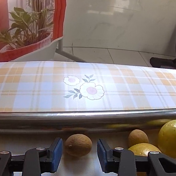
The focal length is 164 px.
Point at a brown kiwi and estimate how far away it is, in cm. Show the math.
Position in the image: (78, 144)
Edge pixels: (78, 133), (78, 157)
Apparent span = 157 - 133 = 24 px
Real span ≈ 2.6 cm
Distance = focal length · real span / apparent span = 164 · 2.6 / 24 = 17.8 cm
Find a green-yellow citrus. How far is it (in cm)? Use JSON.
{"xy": [175, 138], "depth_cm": 16.2}
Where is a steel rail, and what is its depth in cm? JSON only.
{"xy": [82, 118], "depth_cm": 18.5}
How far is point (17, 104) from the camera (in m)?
0.222
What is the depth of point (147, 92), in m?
0.267
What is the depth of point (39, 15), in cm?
74.7
